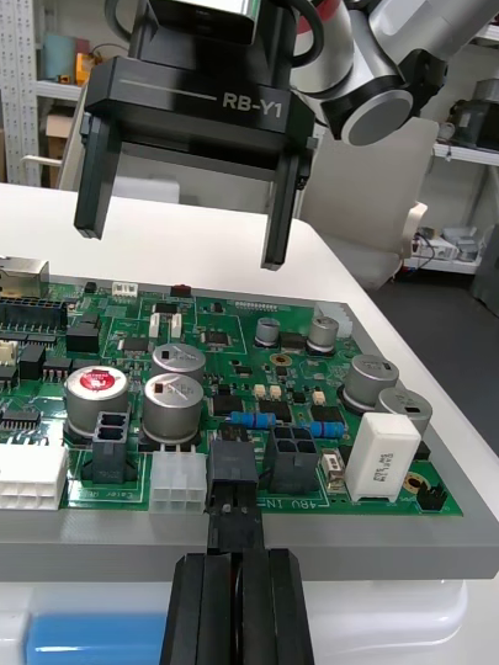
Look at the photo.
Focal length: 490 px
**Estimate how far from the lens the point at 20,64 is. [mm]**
About 2635 mm.

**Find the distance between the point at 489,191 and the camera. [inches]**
Looks like 149 in.

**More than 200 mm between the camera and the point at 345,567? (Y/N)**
N

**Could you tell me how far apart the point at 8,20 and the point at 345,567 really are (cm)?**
323 cm

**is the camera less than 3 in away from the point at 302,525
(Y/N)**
N

